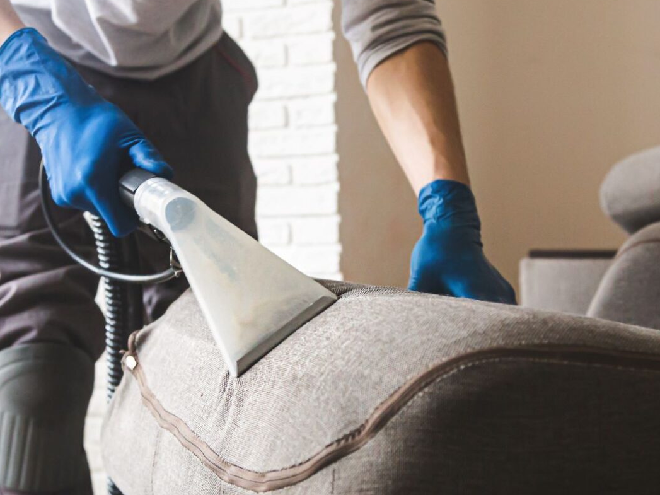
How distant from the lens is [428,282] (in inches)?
40.6

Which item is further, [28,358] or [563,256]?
[563,256]

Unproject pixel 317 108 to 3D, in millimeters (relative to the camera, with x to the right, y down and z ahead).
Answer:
(-34, -371, 2367)

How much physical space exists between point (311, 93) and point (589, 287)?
0.95 m

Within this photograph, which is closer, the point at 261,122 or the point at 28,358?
the point at 28,358

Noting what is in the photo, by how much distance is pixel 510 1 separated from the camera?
135 inches

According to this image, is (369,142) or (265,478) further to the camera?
(369,142)

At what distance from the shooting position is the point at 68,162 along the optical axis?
767 millimetres

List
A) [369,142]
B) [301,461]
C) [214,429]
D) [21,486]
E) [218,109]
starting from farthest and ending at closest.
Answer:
[369,142]
[218,109]
[21,486]
[214,429]
[301,461]

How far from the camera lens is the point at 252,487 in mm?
442

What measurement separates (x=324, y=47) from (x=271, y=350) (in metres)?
1.93

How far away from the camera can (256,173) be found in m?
2.46

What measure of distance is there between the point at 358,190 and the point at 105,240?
60.9 inches

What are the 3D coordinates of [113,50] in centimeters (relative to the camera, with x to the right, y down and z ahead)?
(-28, -25, 113)

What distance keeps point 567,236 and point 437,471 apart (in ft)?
10.3

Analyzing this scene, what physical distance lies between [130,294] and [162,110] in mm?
252

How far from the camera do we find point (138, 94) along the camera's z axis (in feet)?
3.85

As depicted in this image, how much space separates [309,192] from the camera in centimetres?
238

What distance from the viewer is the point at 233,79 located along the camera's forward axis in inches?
50.7

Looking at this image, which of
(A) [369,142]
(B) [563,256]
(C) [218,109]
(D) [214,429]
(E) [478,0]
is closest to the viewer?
(D) [214,429]

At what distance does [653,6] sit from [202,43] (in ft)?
8.42

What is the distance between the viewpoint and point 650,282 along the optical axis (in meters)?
1.06

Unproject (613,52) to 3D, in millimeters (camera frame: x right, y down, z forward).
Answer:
(1059, -729, 3380)
